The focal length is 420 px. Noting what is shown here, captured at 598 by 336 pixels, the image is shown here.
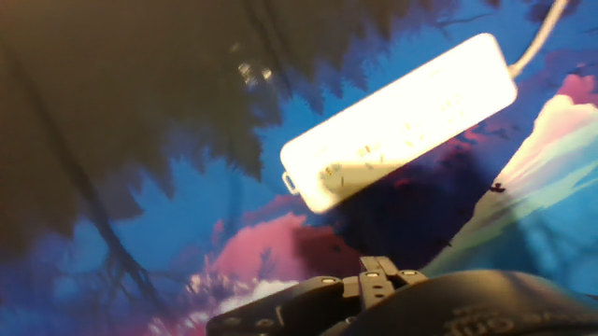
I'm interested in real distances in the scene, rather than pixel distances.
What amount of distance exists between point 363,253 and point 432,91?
6.79 inches

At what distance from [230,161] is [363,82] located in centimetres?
15.0

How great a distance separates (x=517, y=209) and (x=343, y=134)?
0.657ft

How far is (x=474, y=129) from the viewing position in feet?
1.389

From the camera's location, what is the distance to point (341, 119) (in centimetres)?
39.2

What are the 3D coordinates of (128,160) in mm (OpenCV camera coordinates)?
(-170, -9, 409)

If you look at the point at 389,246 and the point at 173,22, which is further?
the point at 389,246

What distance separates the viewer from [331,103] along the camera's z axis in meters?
0.412

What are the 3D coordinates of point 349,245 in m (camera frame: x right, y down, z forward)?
(0.046, 0.077, 0.430)

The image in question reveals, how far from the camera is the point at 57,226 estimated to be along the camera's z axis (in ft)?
1.358

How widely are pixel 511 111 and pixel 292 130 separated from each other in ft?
0.718

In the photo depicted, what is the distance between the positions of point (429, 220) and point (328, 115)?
149mm

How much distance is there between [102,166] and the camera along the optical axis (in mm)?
408

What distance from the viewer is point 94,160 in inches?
16.03

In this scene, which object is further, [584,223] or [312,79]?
[584,223]

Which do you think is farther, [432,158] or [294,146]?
[432,158]

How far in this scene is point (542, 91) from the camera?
1.387 ft

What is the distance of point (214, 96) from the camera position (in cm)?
40.5

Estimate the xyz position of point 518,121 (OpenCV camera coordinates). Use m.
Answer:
(0.213, -0.048, 0.425)

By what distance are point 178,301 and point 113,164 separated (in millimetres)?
151

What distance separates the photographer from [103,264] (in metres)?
0.422
